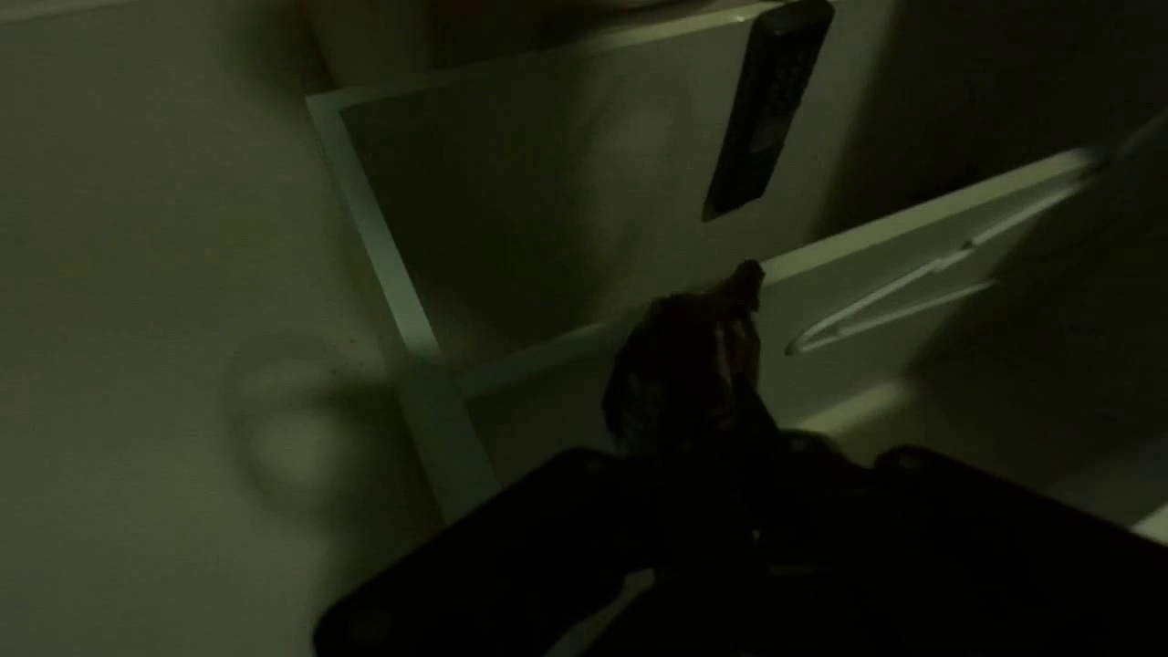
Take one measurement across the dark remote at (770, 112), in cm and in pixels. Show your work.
True size ≈ 4.9 cm
Edges: (733, 98), (792, 120)
Size in pixels = √((792 - 733)² + (120 - 98)²) = 63 px
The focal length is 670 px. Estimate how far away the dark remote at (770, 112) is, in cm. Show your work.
Depth = focal length · true size / size in pixels = 670 · 4.9 / 63 = 52.1 cm
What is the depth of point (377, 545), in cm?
65.8
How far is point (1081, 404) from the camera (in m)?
0.78
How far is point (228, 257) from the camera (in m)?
0.79
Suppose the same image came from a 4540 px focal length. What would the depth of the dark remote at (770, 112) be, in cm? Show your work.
Depth = focal length · true size / size in pixels = 4540 · 4.9 / 63 = 353.1 cm
